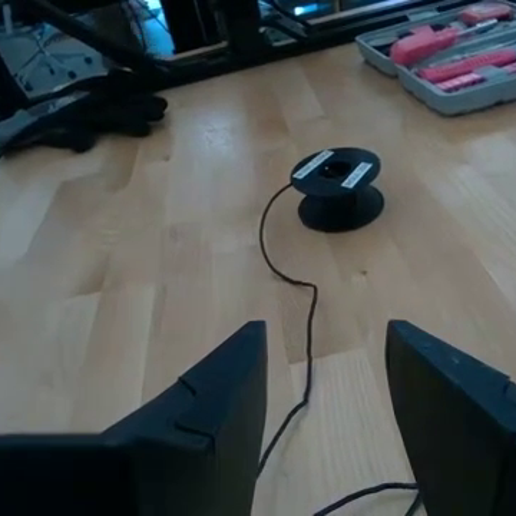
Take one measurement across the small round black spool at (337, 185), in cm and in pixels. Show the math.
Actual size ≈ 6.5 cm
Edge pixels: (333, 149), (342, 231)
Apparent size = √((342 - 333)² + (231 - 149)²) = 82 px
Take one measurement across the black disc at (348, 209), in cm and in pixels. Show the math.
Actual size ≈ 6.4 cm
Edge pixels: (299, 218), (382, 203)
Apparent size = √((382 - 299)² + (218 - 203)²) = 84 px
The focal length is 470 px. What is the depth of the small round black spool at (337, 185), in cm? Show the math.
Distance from the camera = focal length × actual size / apparent size = 470 × 6.5 / 82 = 37.3 cm
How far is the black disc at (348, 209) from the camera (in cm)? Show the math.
Distance from the camera = focal length × actual size / apparent size = 470 × 6.4 / 84 = 35.8 cm
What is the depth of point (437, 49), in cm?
51.1
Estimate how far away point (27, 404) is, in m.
0.270
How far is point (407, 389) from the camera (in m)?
0.090
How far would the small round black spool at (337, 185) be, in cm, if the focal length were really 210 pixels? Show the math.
Distance from the camera = focal length × actual size / apparent size = 210 × 6.5 / 82 = 16.6 cm
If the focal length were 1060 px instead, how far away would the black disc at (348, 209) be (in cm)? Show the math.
Distance from the camera = focal length × actual size / apparent size = 1060 × 6.4 / 84 = 80.8 cm
